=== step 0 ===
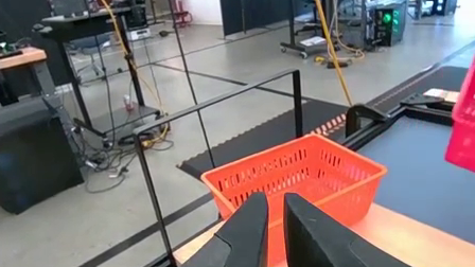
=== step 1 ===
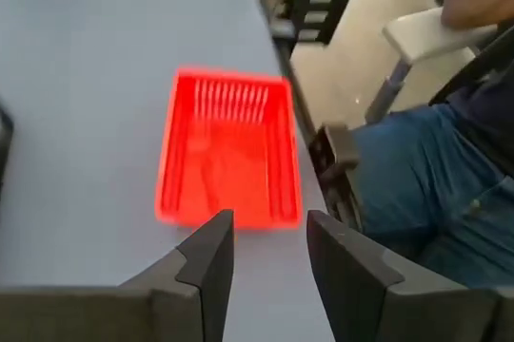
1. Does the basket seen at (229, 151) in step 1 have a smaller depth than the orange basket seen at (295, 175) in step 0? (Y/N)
Y
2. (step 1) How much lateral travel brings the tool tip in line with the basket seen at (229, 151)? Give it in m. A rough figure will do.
left: 0.02
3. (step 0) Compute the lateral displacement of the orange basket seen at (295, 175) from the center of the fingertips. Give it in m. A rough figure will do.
right: 0.05
